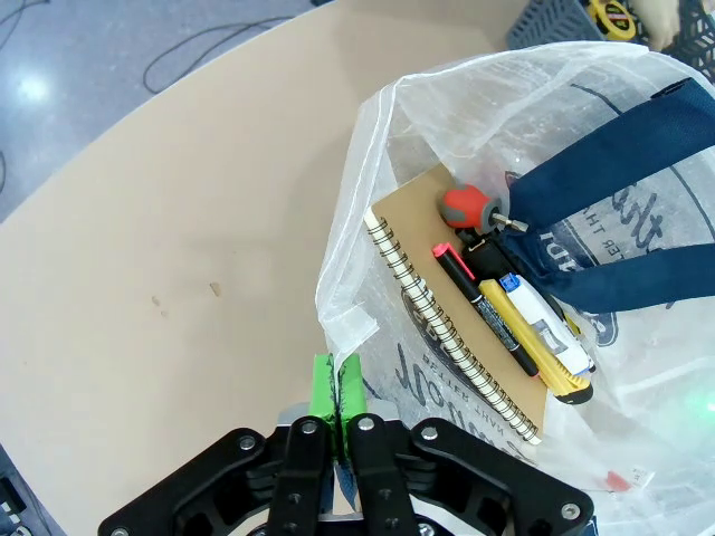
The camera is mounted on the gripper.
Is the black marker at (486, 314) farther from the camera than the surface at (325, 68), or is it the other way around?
The surface at (325, 68) is farther.
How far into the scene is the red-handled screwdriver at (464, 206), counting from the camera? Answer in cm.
Close to 26.3 centimeters.
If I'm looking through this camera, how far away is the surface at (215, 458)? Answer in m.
0.090 meters.
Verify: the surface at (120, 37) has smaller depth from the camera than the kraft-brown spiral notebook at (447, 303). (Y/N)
N
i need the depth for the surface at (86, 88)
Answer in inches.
Maybe 44.9 inches.
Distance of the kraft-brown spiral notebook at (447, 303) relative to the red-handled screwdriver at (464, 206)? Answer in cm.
roughly 6.7 centimeters
